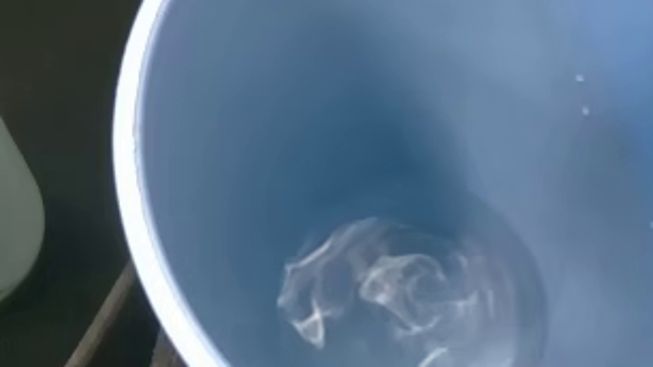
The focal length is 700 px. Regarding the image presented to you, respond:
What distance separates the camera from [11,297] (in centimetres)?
24.0

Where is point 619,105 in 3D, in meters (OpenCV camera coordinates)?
(0.048, -0.013, 0.110)

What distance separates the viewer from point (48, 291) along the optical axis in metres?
0.243

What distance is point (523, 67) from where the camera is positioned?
0.389ft

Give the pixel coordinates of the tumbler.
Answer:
(506,124)

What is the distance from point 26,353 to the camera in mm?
233

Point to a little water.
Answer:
[410,306]

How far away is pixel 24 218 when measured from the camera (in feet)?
0.739

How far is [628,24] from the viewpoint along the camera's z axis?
10.1 centimetres

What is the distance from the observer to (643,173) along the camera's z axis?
0.110 m

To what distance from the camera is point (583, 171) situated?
0.402 ft
